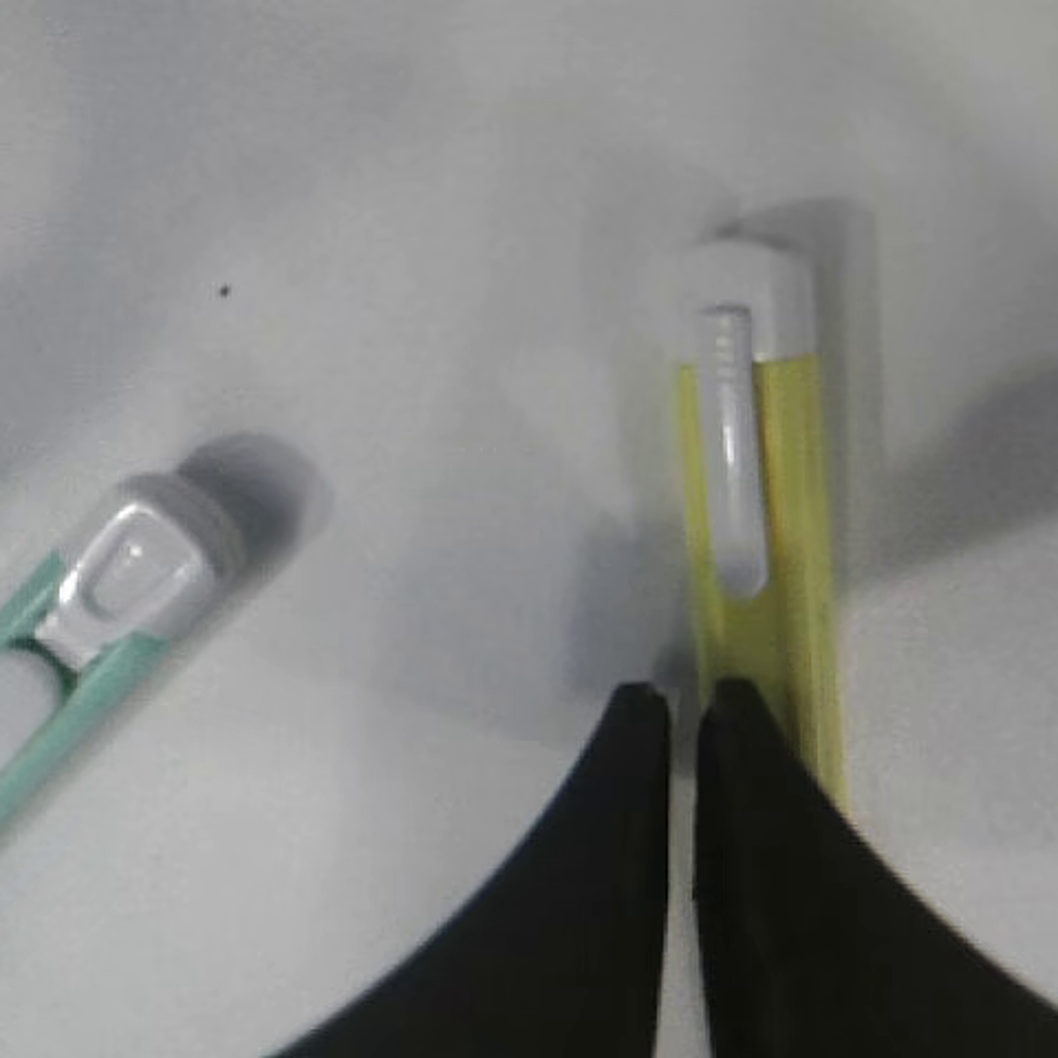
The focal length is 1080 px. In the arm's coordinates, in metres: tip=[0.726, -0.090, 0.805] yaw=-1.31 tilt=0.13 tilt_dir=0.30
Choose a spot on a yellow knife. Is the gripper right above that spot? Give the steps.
Yellow knife: at (763, 532)
Where the gripper would land: (673, 680)
Gap right in the image ≈ 0.011 m
Gap up in the image ≈ 0.020 m
Image right, in the arm's axes = (cos(yaw), sin(yaw)) = (cos(-1.31), sin(-1.31)) = (0.258, -0.966)
Image up, in the arm's axes = (-sin(yaw), cos(yaw)) = (0.966, 0.258)
Move = gap right × image right + gap up × image up = 0.011 × (0.258, -0.966) + 0.020 × (0.966, 0.258) = (0.022, -0.005) m
New position = tip + move = (0.726, -0.090) + (0.022, -0.005) = (0.748, -0.095) m
Length of the move = √(0.022² + (-0.005)²) = 0.023 m
Lined up (within 0.02 m)? 0.023 ≥ 0.02, so no
